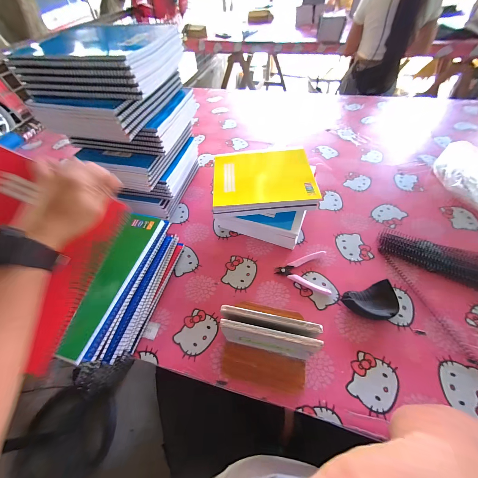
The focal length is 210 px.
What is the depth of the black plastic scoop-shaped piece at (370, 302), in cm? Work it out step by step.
Opposite edges: (344, 305), (394, 289)
Physical span ≈ 10.3 cm
Apparent span = √((394 - 344)² + (305 - 289)²) = 52 px
Distance from the camera = focal length · physical span / apparent span = 210 · 10.3 / 52 = 41.6 cm
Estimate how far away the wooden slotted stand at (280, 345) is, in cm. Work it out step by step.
Opposite edges: (223, 348), (322, 347)
Physical span ≈ 16.5 cm
Apparent span = √((322 - 223)² + (348 - 347)²) = 99 px
Distance from the camera = focal length · physical span / apparent span = 210 · 16.5 / 99 = 35.0 cm
